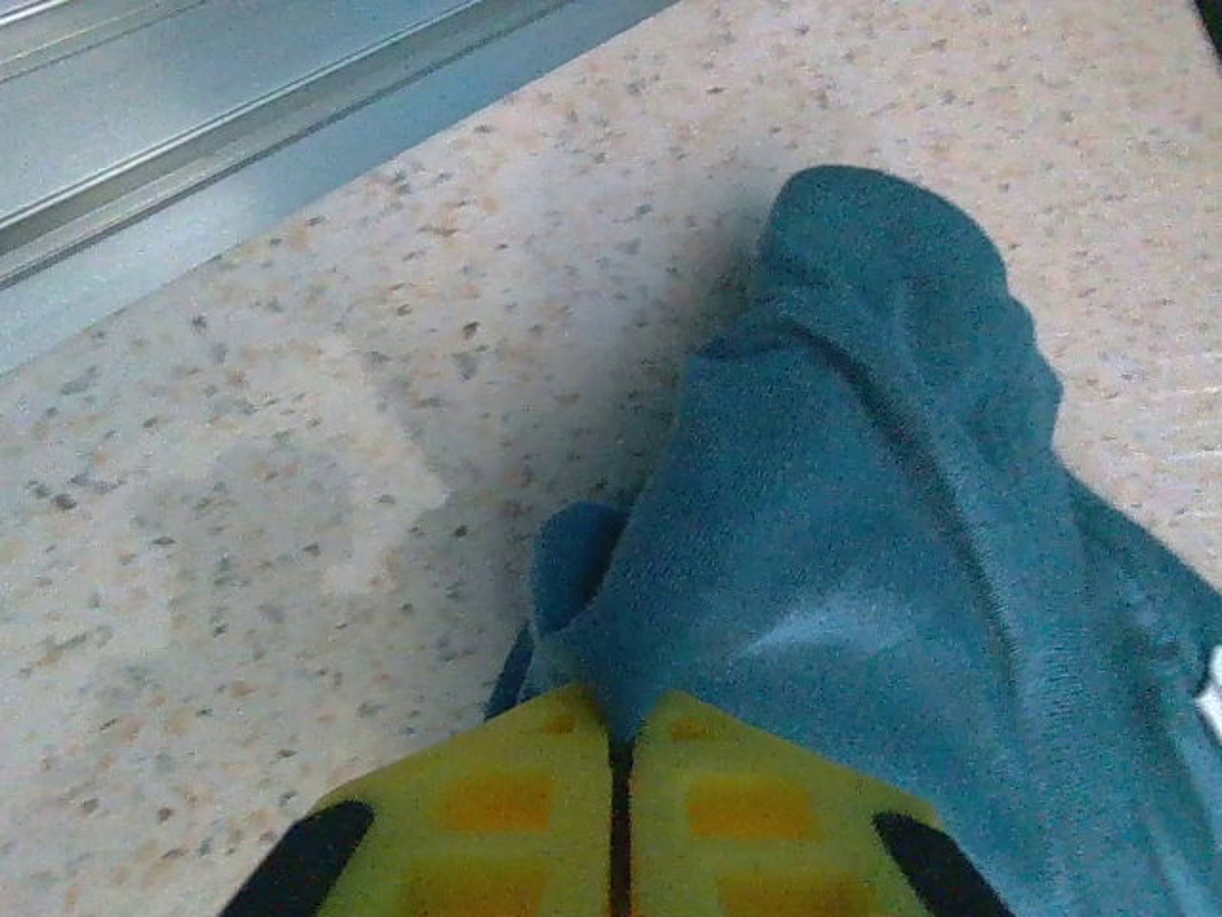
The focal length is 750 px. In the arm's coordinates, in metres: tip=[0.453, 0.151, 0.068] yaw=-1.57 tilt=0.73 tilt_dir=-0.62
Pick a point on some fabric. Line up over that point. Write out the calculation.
Fabric: pixel (860, 554)
Spot straight below the gripper: (492, 663)
Offset right in the image ≈ 0.063 m
Offset up in the image ≈ 0.021 m
Image right, in the arm's axes = (cos(yaw), sin(yaw)) = (cos(-1.57), sin(-1.57)) = (0.001, -1.000)
Image up, in the arm's axes = (-sin(yaw), cos(yaw)) = (1.000, 0.001)
Move = offset right × image right + offset up × image up = 0.063 × (0.001, -1.000) + 0.021 × (1.000, 0.001) = (0.021, -0.063) m
New position = tip + move = (0.453, 0.151) + (0.021, -0.063) = (0.474, 0.088) m
Distance to move = √(0.021² + (-0.063)²) = 0.066 m
Already lined up (within 0.02 m)? 0.066 ≥ 0.02, so no
